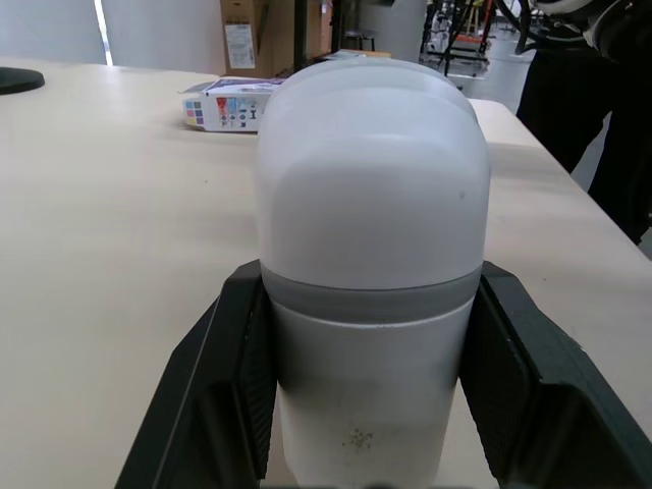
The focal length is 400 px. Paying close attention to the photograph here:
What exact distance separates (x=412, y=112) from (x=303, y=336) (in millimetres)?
43

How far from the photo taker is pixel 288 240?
0.216ft

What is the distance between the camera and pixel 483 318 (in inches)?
2.89

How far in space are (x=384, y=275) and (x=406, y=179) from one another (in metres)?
0.015

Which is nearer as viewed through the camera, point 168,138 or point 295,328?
point 295,328

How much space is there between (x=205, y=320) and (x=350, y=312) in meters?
0.025

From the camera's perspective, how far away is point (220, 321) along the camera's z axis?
68 mm

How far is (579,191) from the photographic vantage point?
294 mm

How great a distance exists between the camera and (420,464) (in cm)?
8.7

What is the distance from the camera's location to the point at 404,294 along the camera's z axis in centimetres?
6.5

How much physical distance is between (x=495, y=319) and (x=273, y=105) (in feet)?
0.183

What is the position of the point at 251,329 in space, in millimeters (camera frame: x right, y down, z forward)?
(-13, 15, 67)

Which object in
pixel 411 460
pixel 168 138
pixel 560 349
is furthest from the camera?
pixel 168 138

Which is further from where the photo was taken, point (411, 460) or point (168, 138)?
point (168, 138)

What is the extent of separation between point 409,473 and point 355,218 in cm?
6.2

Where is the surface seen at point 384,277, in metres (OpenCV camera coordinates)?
(0.009, 0.006, 0.064)

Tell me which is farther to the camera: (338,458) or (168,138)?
(168,138)

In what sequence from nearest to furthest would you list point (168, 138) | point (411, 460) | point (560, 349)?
point (560, 349)
point (411, 460)
point (168, 138)

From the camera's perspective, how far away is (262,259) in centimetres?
7.4

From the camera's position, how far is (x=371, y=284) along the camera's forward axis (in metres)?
0.064

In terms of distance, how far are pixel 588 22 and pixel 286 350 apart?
0.352 meters

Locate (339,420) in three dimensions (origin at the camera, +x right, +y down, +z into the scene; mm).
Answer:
(2, 35, 78)

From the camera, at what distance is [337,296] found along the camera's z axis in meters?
0.065
